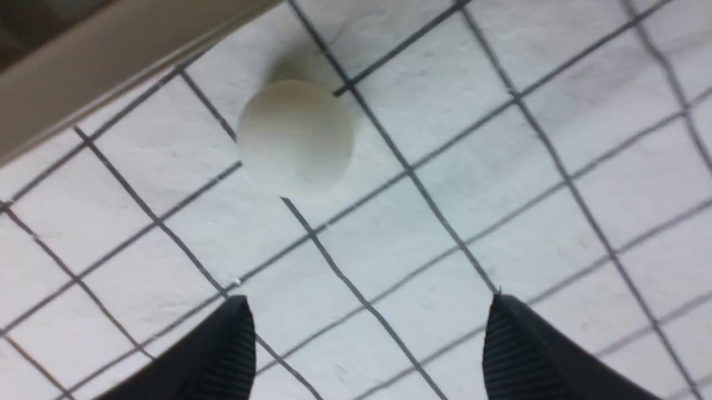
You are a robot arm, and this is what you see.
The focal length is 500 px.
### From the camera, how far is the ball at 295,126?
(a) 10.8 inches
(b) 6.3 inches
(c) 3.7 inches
b

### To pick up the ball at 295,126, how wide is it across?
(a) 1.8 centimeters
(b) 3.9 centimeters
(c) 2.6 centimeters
b

